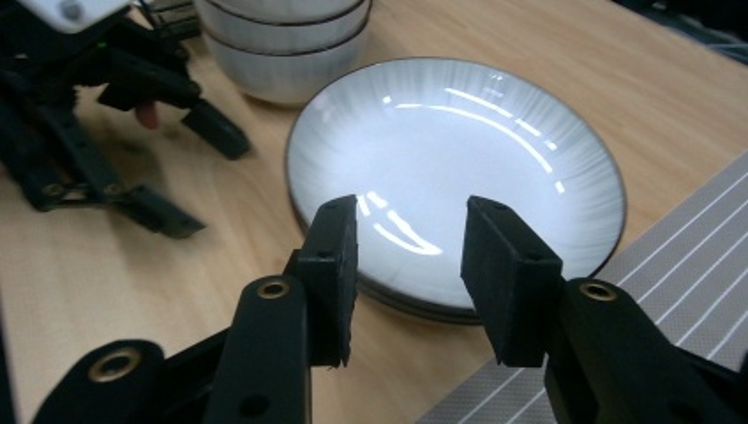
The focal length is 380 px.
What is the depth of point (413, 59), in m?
0.262
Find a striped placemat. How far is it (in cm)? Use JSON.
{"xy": [678, 269], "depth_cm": 22.7}
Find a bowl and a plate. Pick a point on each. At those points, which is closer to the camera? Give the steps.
Bowl: pixel (246, 32), depth ≈ 21.6 cm
Plate: pixel (429, 131), depth ≈ 26.6 cm
Compare the depths: 21.6 < 26.6
Closer: bowl
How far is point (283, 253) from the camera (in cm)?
21.8
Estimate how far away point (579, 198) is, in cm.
22.1
